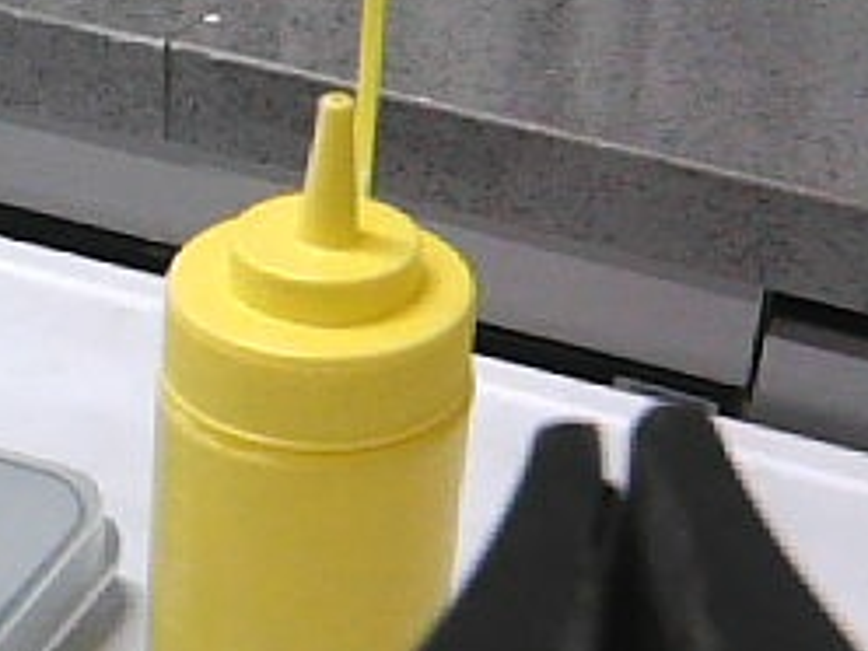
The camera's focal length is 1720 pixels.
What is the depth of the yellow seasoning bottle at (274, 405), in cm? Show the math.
True size: about 5.9 cm
Endpoints: (163, 400), (467, 415)
Size in the image = sqrt((467 - 163)^2 + (415 - 400)^2) = 304 px
Distance from the camera = focal length * true size / size in the image = 1720 * 5.9 / 304 = 33.4 cm
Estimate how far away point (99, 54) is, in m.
0.609
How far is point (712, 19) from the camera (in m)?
0.702
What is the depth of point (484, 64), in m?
0.623
